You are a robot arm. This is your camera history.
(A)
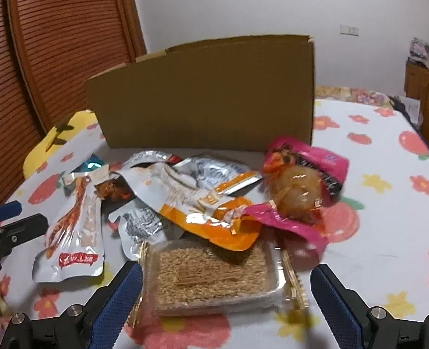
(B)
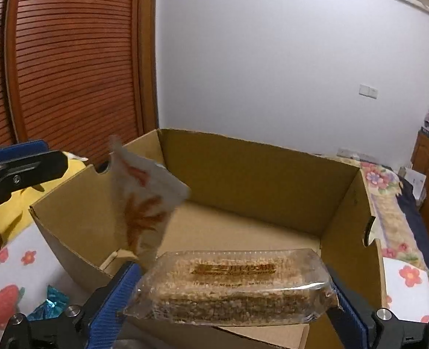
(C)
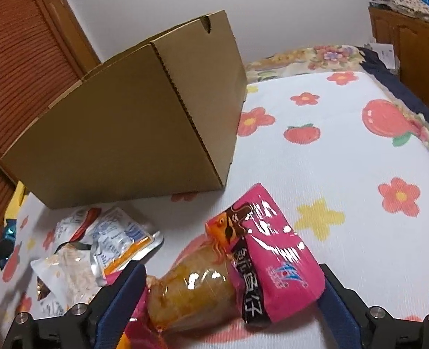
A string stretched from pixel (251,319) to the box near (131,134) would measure 13.9 centimetres.
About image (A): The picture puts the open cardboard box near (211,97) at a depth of 22.9 centimetres.
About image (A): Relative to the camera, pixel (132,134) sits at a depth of 30.8 centimetres.
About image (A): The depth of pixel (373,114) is 30.8 centimetres.
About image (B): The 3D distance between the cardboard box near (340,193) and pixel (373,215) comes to 10.8 centimetres.
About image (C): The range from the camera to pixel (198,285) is 10.0 centimetres.
